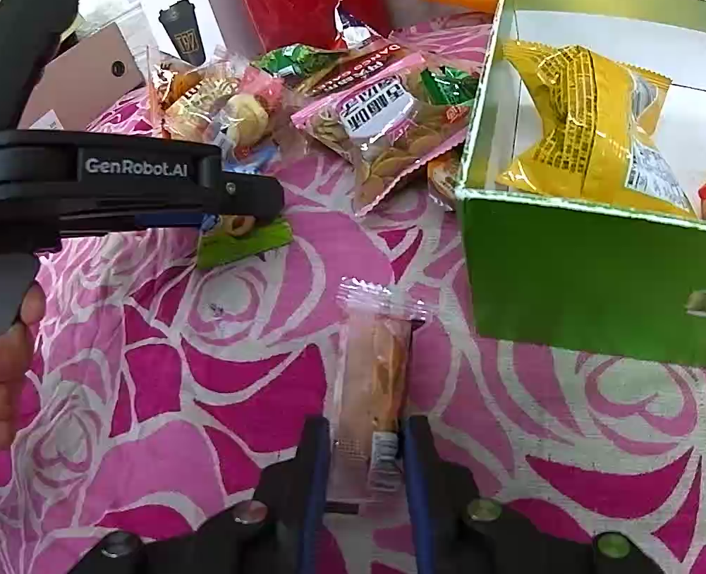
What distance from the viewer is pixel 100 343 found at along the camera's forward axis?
196mm

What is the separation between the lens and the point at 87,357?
19.2cm

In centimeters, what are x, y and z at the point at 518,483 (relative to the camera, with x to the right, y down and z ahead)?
(4.8, 5.6, 10.9)

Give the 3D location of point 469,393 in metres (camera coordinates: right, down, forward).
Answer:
(0.037, 0.034, 0.133)

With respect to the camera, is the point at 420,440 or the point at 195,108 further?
the point at 195,108

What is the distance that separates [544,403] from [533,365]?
15 mm

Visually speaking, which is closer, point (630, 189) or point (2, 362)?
point (2, 362)

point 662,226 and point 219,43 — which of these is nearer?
point 662,226

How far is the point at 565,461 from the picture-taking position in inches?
4.31

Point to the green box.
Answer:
[651, 292]

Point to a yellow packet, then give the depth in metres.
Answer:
(587, 123), 0.133 metres

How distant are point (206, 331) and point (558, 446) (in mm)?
145

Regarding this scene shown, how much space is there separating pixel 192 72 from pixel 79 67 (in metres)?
0.367

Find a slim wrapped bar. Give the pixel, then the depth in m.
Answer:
[376,383], 0.123 m

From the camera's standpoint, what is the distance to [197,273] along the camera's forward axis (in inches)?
8.09

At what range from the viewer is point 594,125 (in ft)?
0.432

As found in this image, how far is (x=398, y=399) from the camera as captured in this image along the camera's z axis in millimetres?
123

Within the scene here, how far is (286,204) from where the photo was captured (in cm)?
22.1

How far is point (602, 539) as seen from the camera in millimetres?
60

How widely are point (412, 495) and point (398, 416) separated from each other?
3.6cm
